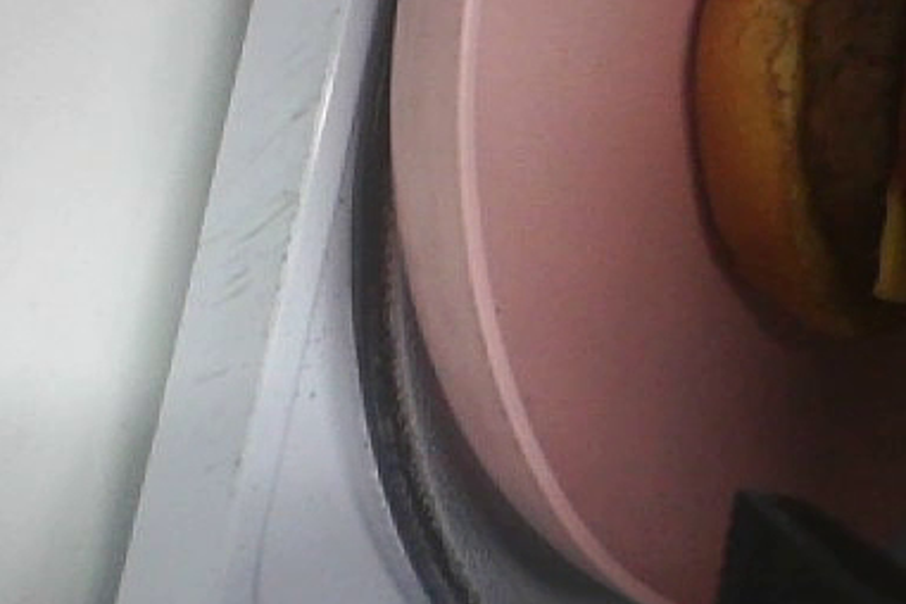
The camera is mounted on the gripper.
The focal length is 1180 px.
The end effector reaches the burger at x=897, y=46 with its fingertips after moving 0.104 m right, 0.033 m up and 0.115 m forward.
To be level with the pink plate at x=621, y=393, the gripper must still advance 0.111 m.
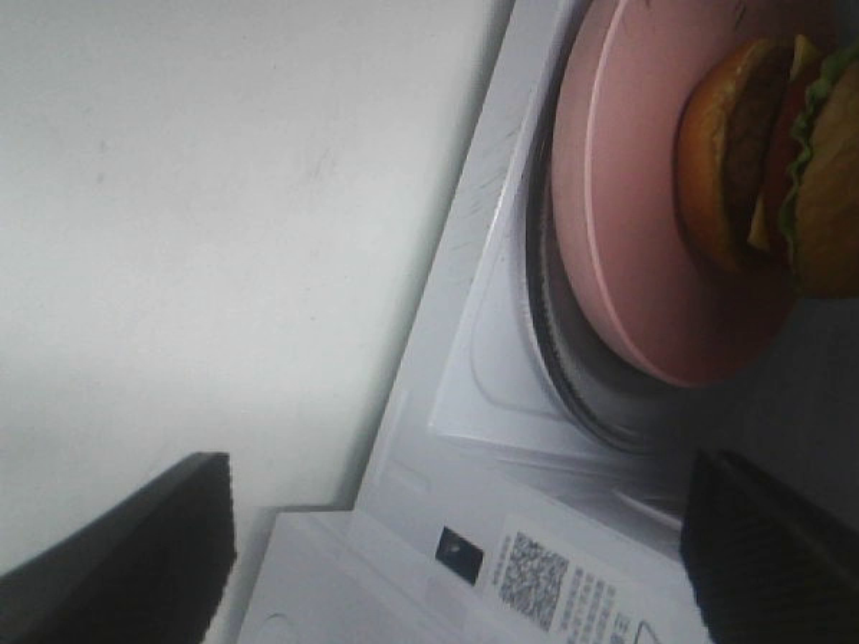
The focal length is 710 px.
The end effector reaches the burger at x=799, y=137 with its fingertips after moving 0.138 m right, 0.037 m up and 0.189 m forward.
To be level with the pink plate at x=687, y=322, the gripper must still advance 0.208 m.
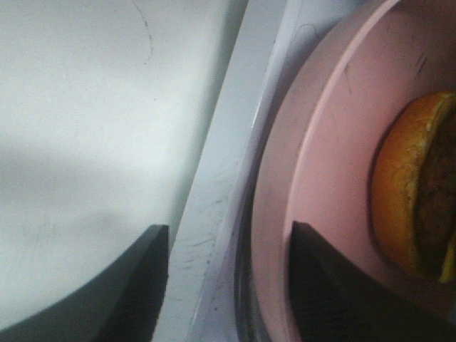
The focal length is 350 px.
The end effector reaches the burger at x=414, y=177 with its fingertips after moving 0.092 m right, 0.000 m up and 0.057 m forward.
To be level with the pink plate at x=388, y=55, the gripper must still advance 0.081 m.
